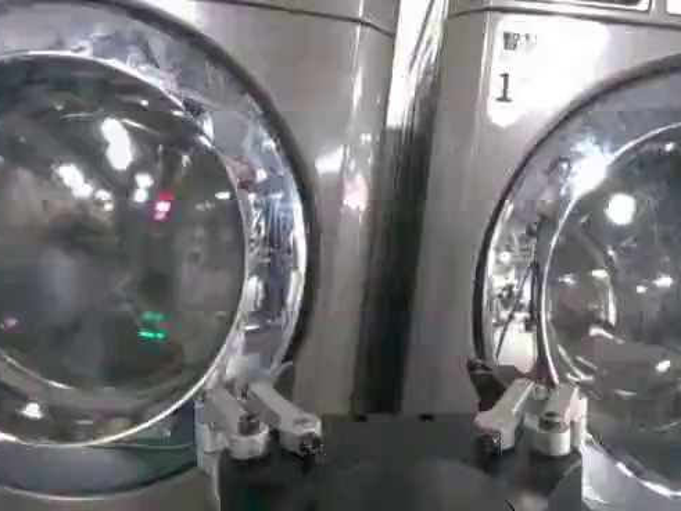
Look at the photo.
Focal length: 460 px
**Question:** What's the extra depth of pixel <97, 249> beyond pixel <562, 131> (mm)?
**Answer:** 104 millimetres.

**Question:** Find the distance between the dryer door at <82, 249> and pixel <135, 468>. Answer in mm.
**Answer:** 275 millimetres.

**Question:** What distance is the dryer door at <82, 249> from the camera at (mm)?
**Answer:** 591 millimetres.

